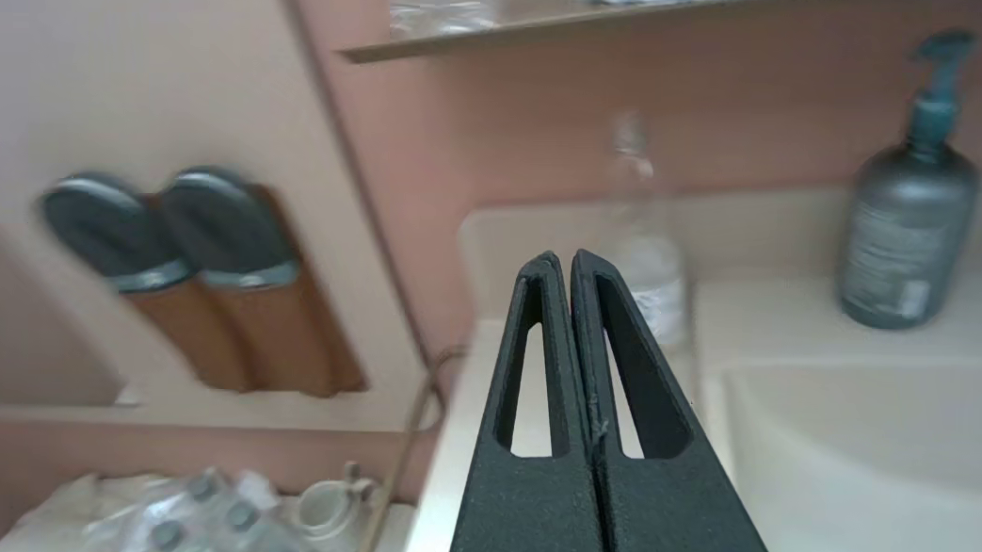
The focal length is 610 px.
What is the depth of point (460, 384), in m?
0.577
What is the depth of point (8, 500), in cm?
109.9
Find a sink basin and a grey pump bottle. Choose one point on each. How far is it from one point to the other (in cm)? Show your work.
Sink basin: pixel (922, 471), depth ≈ 49.2 cm
Grey pump bottle: pixel (918, 186), depth ≈ 40.6 cm
Difference in the image plane ≈ 22.7 cm
Depth difference = 49.2 − 40.6 = 8.6 cm
Straight-line distance = √(difference in the image plane² + depth difference²) = √(22.7² + 8.6²) = 24.3 cm
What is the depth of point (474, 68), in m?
0.500
